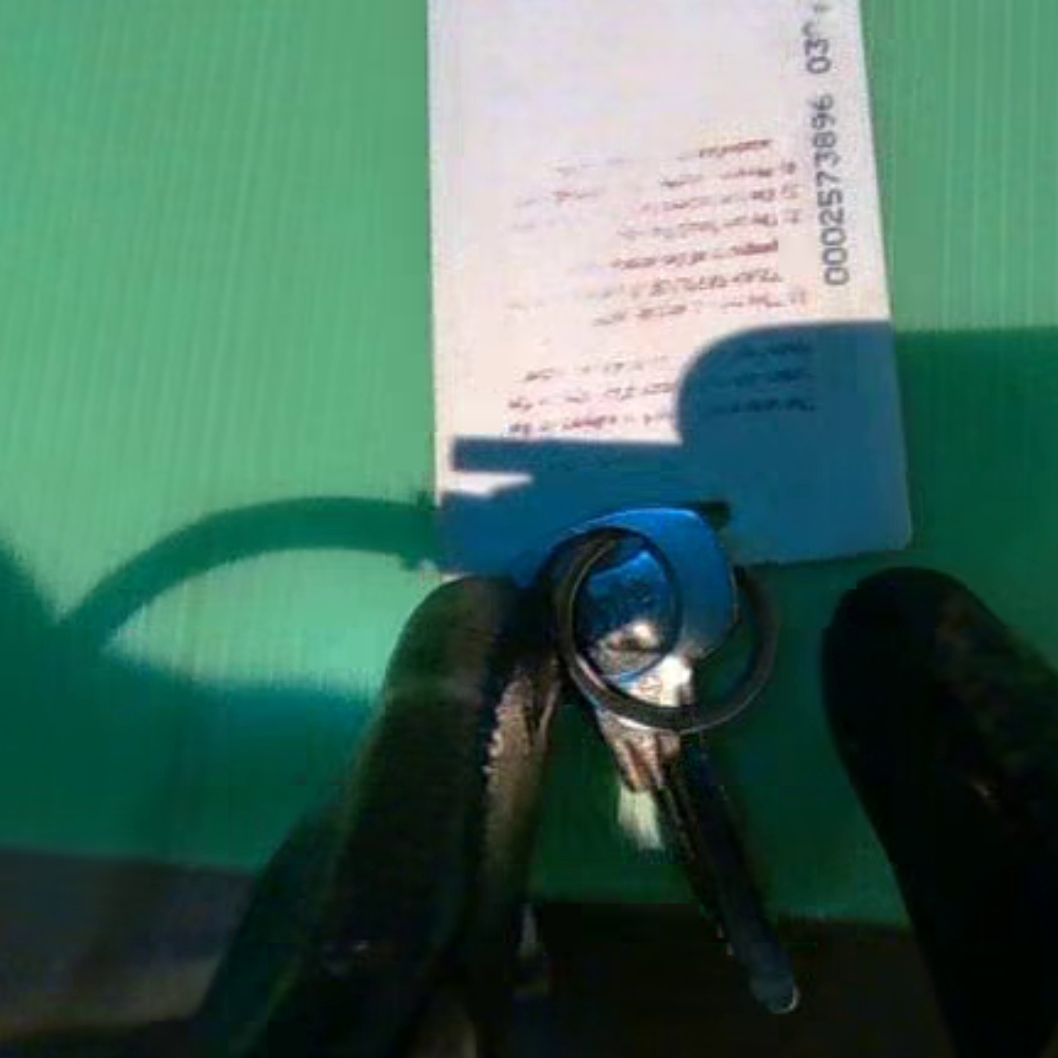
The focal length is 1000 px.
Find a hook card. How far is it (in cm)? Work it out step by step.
Location: (656, 271)
Opposite edges: (434, 285), (885, 276)
Size in pixels = √((885 - 434)² + (285 - 276)²) = 451 px
Actual size ≈ 5.2 cm
Distance from the camera = focal length × actual size / size in pixels = 1000 × 5.2 / 451 = 11.5 cm
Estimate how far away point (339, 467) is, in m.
0.117
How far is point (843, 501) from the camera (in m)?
0.107
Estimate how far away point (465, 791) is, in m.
0.067
